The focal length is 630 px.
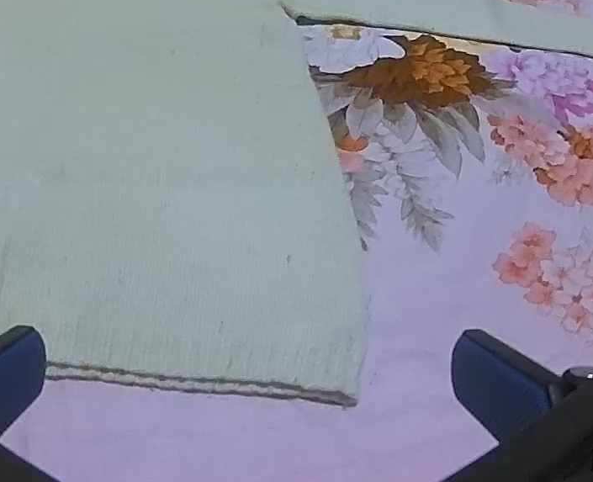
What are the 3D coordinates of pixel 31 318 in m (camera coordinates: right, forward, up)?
(-0.125, 0.280, -0.038)

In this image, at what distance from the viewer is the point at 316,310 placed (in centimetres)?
29.7

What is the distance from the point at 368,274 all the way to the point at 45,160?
21.3 cm

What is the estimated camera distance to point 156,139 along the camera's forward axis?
1.301 feet

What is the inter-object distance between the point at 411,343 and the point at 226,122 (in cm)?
20.5

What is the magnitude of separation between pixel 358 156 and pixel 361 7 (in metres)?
0.243

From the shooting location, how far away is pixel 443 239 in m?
0.342

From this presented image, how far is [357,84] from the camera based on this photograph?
468 mm

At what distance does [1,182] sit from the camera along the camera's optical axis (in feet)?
1.165

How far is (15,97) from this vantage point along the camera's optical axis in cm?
43.1

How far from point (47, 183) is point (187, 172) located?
0.085 metres

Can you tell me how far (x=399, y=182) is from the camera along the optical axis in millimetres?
378

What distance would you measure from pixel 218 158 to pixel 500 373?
11.44 inches

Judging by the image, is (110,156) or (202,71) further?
(202,71)

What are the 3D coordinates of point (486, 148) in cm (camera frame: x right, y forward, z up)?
(12.9, 40.9, 6.1)

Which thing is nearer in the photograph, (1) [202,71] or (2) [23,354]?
(2) [23,354]

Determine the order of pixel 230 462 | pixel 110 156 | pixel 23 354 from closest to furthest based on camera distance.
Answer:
pixel 23 354, pixel 230 462, pixel 110 156

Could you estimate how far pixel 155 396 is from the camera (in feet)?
0.845

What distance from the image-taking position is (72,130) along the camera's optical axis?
1.314ft

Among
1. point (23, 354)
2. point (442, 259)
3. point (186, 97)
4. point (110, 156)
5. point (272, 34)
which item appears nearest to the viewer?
point (23, 354)

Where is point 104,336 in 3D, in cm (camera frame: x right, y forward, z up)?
(-8.7, 27.8, -4.4)

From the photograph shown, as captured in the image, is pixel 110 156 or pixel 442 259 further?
pixel 110 156

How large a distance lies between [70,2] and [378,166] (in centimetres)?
37.5
